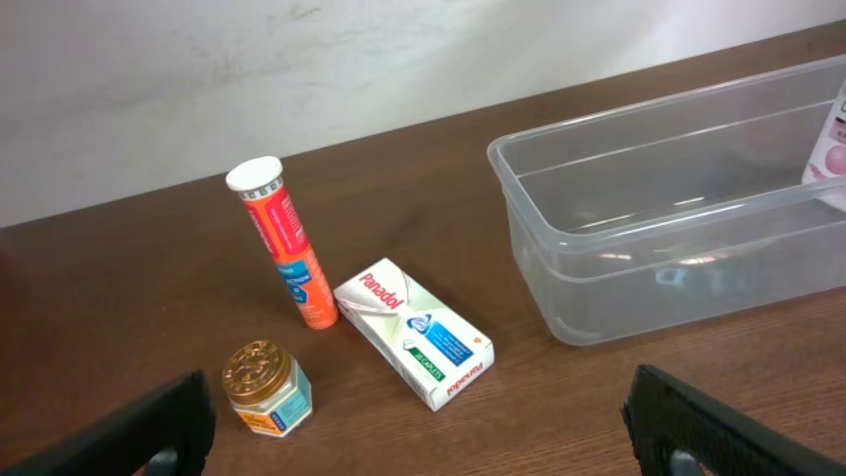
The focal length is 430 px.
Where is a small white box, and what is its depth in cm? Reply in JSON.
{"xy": [436, 349], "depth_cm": 26.7}
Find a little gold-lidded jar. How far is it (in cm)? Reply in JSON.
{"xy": [266, 382], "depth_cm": 24.3}
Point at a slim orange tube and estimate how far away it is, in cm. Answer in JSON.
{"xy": [254, 179], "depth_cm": 25.5}
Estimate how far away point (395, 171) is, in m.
0.51
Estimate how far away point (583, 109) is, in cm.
55.0
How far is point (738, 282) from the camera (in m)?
0.25
